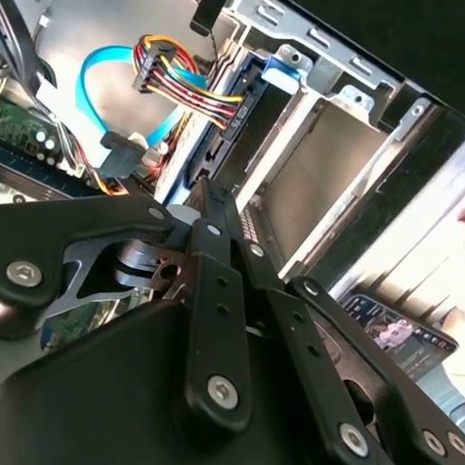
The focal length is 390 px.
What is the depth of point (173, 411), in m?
0.064
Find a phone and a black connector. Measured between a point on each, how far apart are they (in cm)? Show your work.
Phone: pixel (415, 346), depth ≈ 44.1 cm
Black connector: pixel (159, 48), depth ≈ 17.2 cm
Offset in the image plane ≈ 35.2 cm
Depth offset = 44.1 − 17.2 = 26.9 cm
Distance = √(offset in the image plane² + depth offset²) = √(35.2² + 26.9²) = 44.3 cm
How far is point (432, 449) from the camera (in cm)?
7.7
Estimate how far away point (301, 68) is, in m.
0.171
